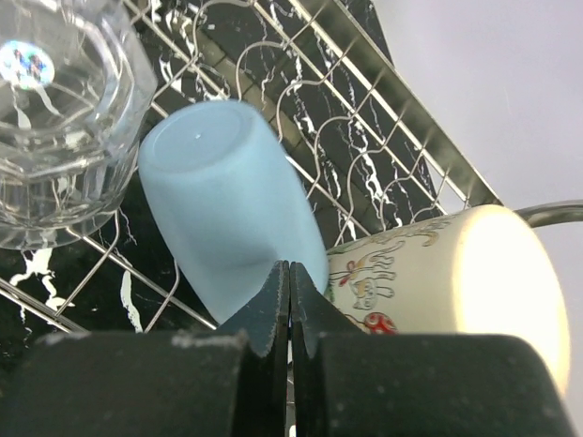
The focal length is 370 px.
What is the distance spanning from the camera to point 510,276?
0.170 meters

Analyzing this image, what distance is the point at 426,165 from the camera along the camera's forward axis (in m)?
0.439

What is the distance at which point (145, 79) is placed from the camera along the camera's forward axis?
11.6 centimetres

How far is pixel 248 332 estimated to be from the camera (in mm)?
79

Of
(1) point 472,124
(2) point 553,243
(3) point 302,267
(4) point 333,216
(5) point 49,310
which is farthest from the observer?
(1) point 472,124

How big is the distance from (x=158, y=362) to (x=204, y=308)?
22.8 cm

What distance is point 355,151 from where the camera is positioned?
1.209 ft

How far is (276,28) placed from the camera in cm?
34.7

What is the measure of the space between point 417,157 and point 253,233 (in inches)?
12.82

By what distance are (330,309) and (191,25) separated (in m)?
0.284

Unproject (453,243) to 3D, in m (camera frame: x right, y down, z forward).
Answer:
(0.074, 0.011, 0.166)

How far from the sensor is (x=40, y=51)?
0.103 metres

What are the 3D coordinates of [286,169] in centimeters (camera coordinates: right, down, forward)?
(-0.2, -2.2, 16.3)

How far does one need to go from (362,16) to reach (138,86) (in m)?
0.394

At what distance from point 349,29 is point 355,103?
0.093 m

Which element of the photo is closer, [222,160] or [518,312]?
[222,160]

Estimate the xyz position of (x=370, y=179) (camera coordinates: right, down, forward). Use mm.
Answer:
(80, -39, 372)

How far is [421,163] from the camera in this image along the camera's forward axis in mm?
428

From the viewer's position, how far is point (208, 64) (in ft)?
0.973

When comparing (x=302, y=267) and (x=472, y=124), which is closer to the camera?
(x=302, y=267)

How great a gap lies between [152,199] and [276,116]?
194 mm

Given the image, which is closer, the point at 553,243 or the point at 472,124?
the point at 553,243

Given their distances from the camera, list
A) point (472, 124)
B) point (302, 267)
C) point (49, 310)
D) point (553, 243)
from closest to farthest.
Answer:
1. point (302, 267)
2. point (49, 310)
3. point (553, 243)
4. point (472, 124)
